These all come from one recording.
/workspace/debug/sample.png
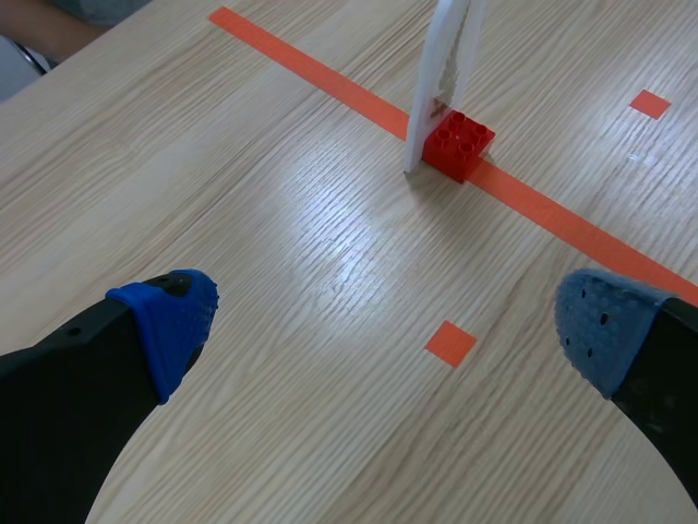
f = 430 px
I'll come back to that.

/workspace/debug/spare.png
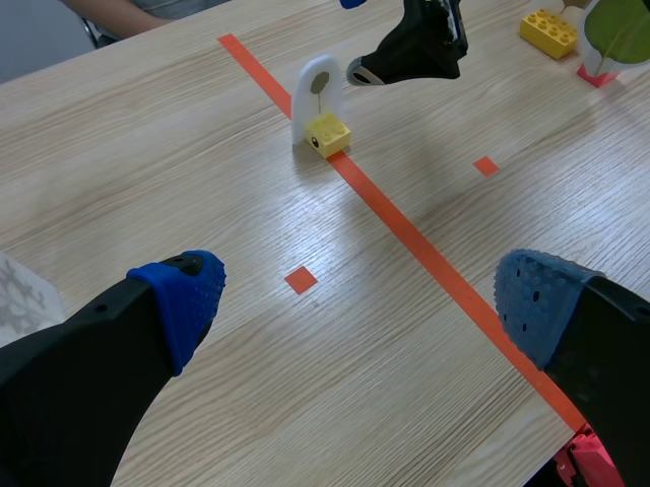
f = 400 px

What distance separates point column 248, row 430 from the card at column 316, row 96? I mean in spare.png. 27.9 centimeters
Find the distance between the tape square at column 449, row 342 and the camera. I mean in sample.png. 22.7 centimeters
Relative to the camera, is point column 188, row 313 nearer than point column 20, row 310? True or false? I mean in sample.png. True
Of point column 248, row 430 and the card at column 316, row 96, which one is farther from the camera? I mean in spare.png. The card at column 316, row 96
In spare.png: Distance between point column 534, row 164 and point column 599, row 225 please 8.1 centimeters
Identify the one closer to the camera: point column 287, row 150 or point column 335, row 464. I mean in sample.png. Point column 335, row 464
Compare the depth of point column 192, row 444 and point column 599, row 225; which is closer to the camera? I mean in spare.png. Point column 192, row 444
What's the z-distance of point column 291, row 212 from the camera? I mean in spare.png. 35.7 centimeters
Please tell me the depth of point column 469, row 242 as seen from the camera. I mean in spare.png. 34.6 centimeters
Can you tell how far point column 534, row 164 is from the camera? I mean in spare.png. 38.5 centimeters
